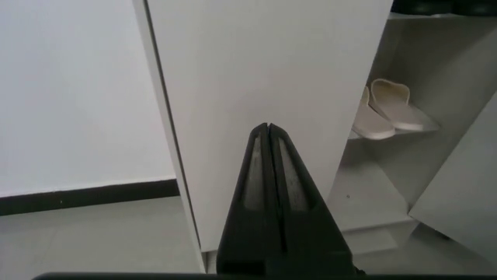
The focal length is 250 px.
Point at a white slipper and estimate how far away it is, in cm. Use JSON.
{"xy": [390, 93], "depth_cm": 56.7}
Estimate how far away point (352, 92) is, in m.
0.366
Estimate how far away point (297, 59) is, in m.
0.324
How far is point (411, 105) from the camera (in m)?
0.572
